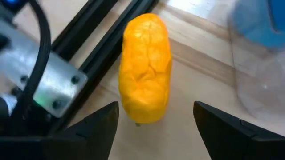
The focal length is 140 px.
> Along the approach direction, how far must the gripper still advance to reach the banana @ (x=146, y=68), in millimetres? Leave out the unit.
16
